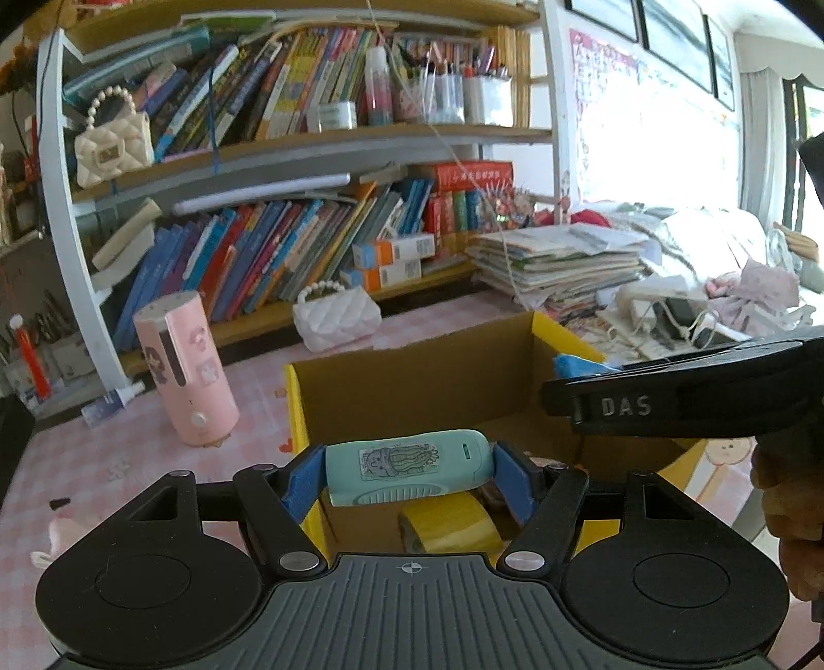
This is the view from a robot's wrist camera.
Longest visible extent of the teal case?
5.8 centimeters

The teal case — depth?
12.8 centimeters

